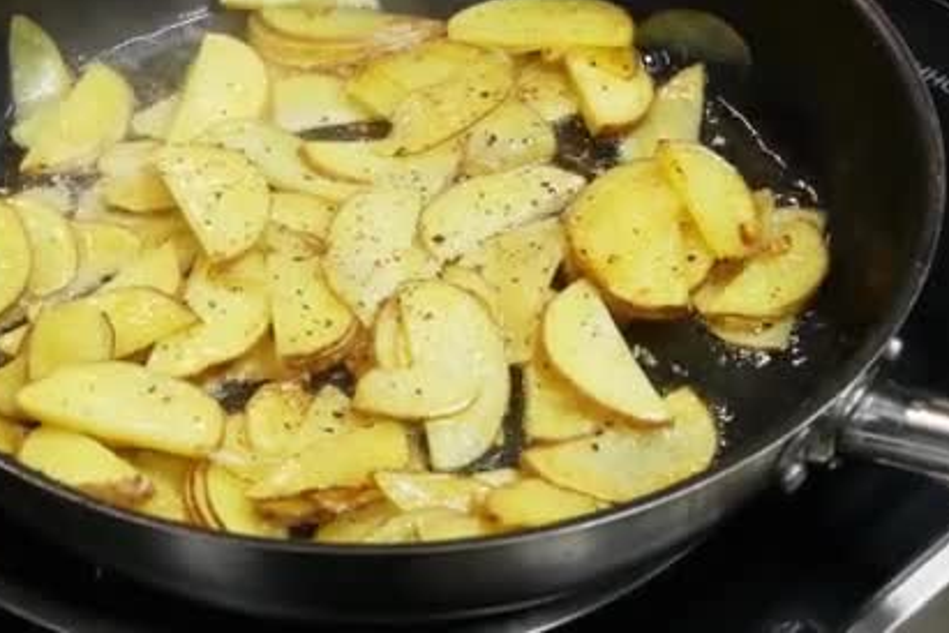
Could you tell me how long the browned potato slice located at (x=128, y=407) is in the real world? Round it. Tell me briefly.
Looks like 5 cm.
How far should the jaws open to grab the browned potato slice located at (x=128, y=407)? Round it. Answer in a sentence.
I'd put it at 2 cm.
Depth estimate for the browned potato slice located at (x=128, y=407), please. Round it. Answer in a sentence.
It's roughly 63 cm from the lens.
